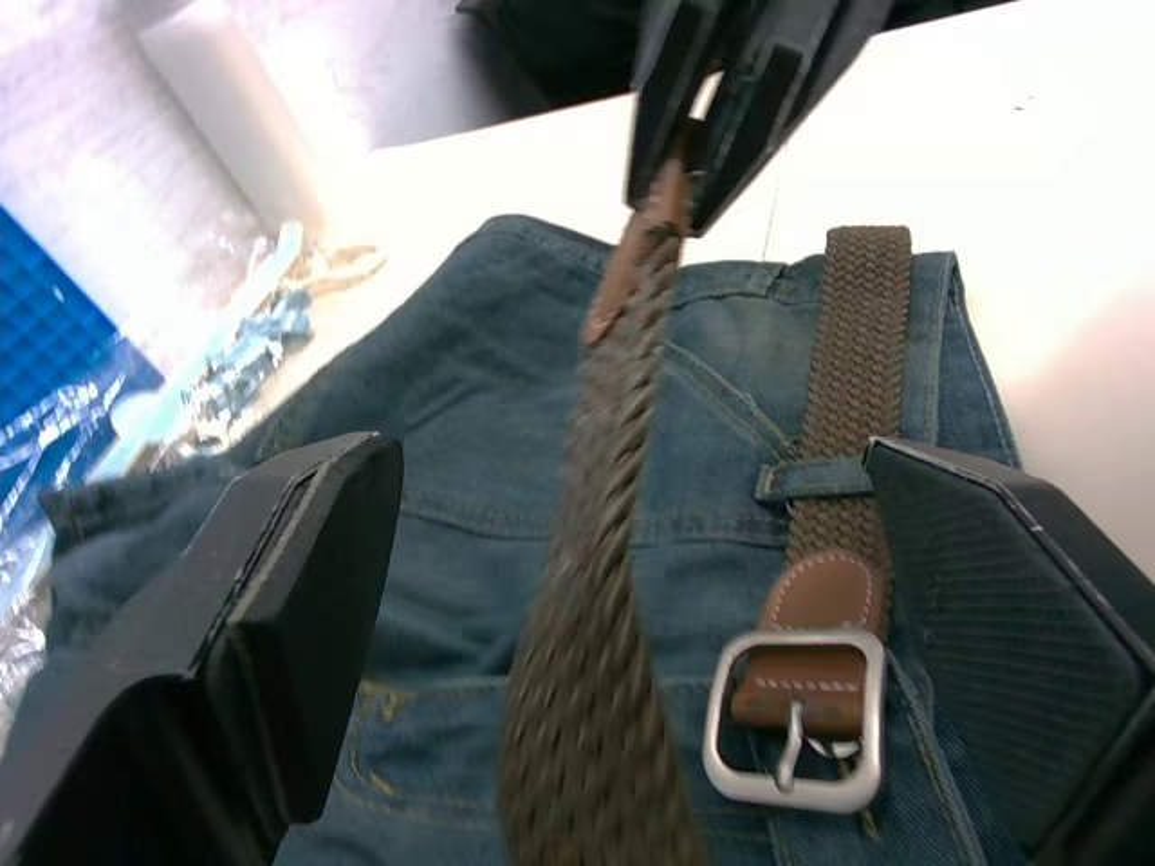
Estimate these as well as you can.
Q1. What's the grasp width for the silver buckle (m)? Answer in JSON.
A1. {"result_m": 0.044}

